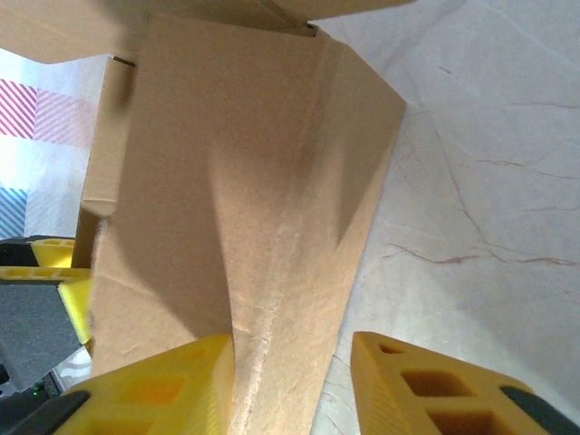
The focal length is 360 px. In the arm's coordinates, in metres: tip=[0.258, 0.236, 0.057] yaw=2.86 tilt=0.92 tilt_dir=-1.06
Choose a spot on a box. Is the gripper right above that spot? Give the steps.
Box: at (256, 129)
Going straight down, the gripper lands at: (291, 352)
Gap right in the image ≈ 0.006 m, ignoring height (the point only appears left of the landing spot because of the viewpoint)
Gap up in the image ≈ 0.055 m
Image right, in the arm's axes = (cos(yaw), sin(yaw)) = (cos(2.86), sin(2.86)) = (-0.961, 0.278)
Image up, in the arm's axes = (-sin(yaw), cos(yaw)) = (-0.278, -0.961)
Move = gap right * image right + gap up * image up = 0.006 * (-0.961, 0.278) + 0.055 * (-0.278, -0.961) = (-0.021, -0.051) m
Target = tip + move = (0.258, 0.236) + (-0.021, -0.051) = (0.237, 0.185) m
Distance to move = sqrt((-0.021)^2 + (-0.051)^2) = 0.055 m
Lined up (within 0.02 m)? 0.055 >= 0.02, so no
